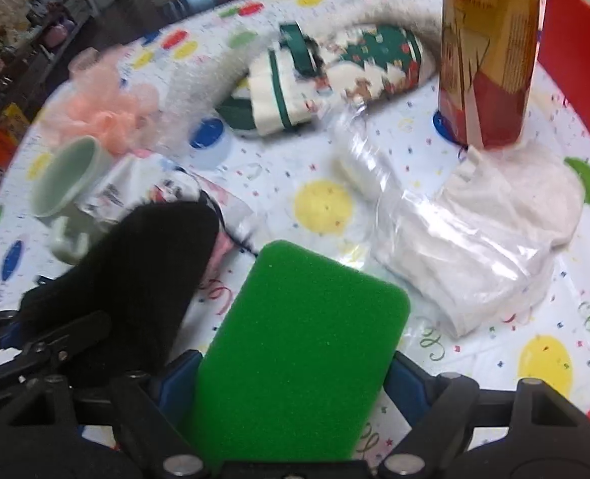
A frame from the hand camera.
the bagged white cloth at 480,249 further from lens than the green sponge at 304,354 Yes.
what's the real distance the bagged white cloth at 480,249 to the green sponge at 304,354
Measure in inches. 5.0
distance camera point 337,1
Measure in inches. 17.0
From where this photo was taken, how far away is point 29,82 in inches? 84.7
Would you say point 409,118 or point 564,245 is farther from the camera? point 409,118
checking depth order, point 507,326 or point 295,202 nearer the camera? point 507,326
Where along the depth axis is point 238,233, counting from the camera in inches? 10.6
